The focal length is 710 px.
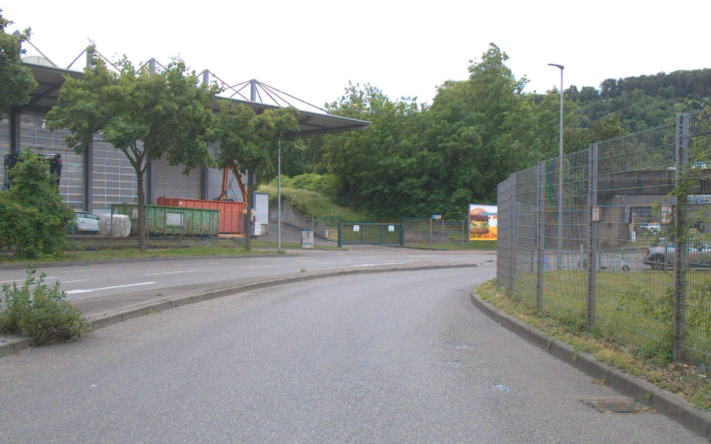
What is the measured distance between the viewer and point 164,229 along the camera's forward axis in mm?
42065

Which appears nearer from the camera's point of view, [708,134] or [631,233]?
[708,134]

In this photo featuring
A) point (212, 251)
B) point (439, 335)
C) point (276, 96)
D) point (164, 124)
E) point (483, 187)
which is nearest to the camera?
point (439, 335)

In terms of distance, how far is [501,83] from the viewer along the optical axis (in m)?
64.9

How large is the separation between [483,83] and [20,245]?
156ft

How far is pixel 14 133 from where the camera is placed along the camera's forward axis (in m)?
45.6

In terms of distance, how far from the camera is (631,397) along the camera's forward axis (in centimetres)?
689

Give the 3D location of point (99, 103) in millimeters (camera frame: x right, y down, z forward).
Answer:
(-11340, -5021, 31554)

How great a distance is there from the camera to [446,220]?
62913 mm

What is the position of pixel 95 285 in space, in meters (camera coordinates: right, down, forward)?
(-6.71, 1.57, 18.28)

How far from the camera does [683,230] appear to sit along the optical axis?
7250 millimetres

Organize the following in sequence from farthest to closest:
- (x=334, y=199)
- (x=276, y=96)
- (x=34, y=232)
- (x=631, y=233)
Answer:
(x=334, y=199) → (x=276, y=96) → (x=34, y=232) → (x=631, y=233)

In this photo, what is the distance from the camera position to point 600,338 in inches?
356

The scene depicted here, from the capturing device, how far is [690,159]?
23.7ft

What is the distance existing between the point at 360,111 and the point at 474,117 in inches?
471

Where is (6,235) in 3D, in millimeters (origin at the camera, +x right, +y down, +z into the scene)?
(-13140, 471, 26690)

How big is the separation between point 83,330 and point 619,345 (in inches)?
269

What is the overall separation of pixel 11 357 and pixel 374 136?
57988 mm

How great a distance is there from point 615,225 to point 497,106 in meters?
55.9

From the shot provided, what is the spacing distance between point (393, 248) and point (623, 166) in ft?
143

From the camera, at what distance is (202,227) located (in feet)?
147

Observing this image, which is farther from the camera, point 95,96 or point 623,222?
point 95,96

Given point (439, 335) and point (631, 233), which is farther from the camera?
point (439, 335)
